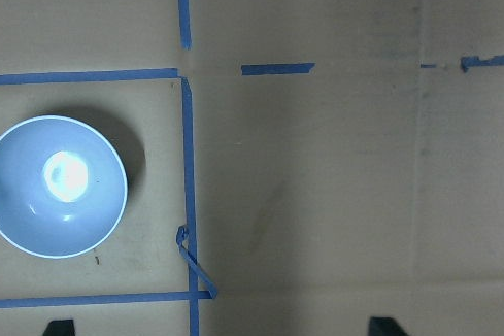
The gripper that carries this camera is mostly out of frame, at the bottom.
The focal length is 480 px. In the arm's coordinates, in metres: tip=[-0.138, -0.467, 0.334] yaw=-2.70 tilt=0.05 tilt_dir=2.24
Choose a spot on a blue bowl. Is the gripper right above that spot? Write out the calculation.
Blue bowl: at (53, 187)
Where the gripper would land: (195, 156)
Gap right in the picture ≈ -0.148 m
Gap up in the picture ≈ -0.031 m
Picture right, in the arm's axes = (cos(yaw), sin(yaw)) = (cos(-2.70), sin(-2.70)) = (-0.904, -0.427)
Picture up, in the arm's axes = (-sin(yaw), cos(yaw)) = (0.427, -0.904)
Move = gap right × picture right + gap up × picture up = -0.148 × (-0.904, -0.427) + (-0.031) × (0.427, -0.904) = (0.121, 0.091) m
New position = tip + move = (-0.138, -0.467) + (0.121, 0.091) = (-0.017, -0.376) m
Distance to move = √(0.121² + 0.091²) = 0.151 m
Lined up (within 0.02 m)? 0.151 ≥ 0.02, so no
